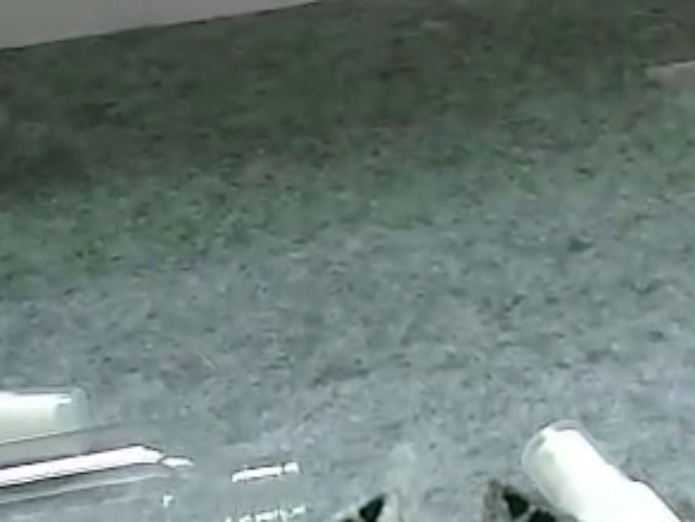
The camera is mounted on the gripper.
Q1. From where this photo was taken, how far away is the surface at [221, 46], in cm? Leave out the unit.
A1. 43.5

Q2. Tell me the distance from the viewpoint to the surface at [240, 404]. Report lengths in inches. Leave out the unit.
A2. 11.1

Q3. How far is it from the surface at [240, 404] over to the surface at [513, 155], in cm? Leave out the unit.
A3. 13.8

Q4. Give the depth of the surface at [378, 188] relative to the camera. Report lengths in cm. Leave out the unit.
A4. 35.4

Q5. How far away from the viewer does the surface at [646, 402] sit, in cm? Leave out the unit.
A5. 27.0

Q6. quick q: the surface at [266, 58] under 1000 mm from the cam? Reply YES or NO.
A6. YES

